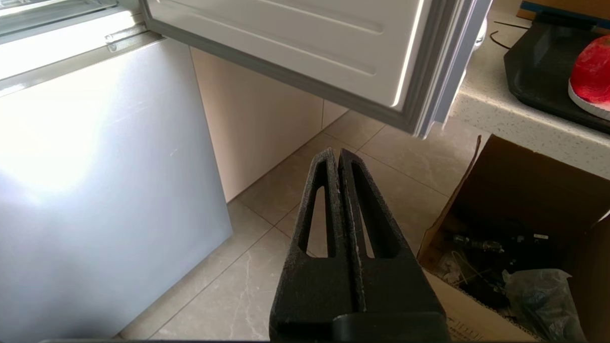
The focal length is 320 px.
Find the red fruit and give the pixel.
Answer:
[602, 69]

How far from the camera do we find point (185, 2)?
578mm

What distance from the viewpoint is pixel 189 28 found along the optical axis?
0.61 metres

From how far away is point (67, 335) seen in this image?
808mm

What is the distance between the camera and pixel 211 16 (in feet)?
1.84

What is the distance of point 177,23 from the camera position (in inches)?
24.60
